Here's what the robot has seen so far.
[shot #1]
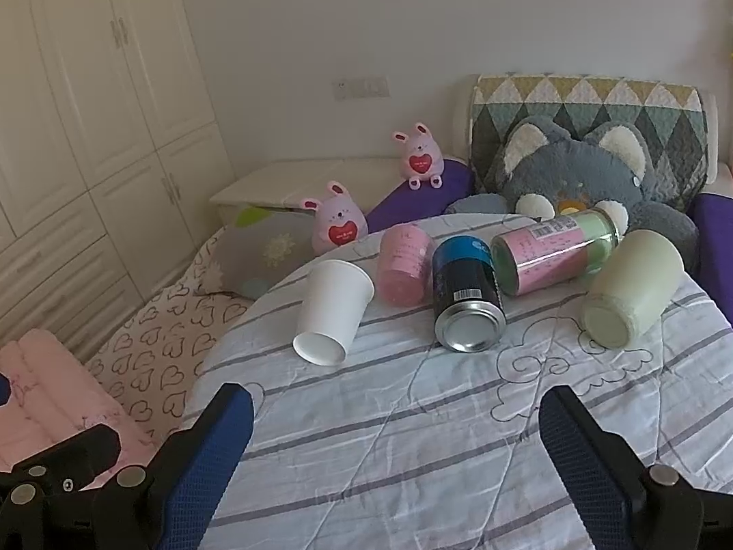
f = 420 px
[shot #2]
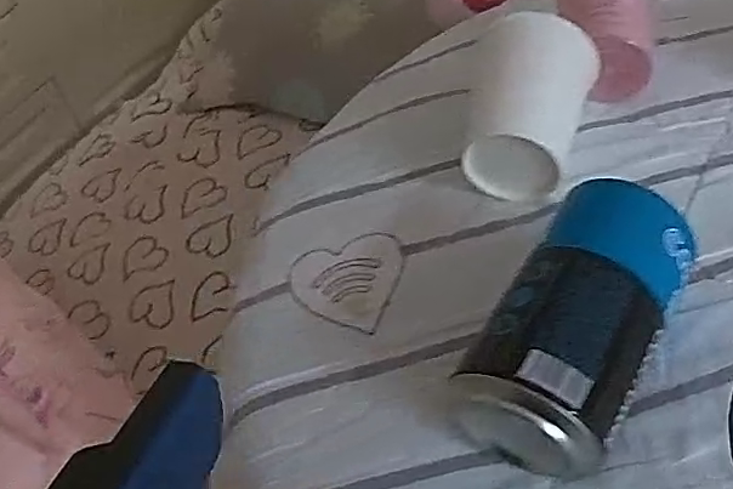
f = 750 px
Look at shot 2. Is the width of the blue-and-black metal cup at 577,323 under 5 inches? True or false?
true
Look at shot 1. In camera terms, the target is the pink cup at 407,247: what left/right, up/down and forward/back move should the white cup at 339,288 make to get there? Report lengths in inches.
right: 2.7, up: 1.7 and forward: 1.8
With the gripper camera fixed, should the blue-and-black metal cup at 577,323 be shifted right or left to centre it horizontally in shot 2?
left
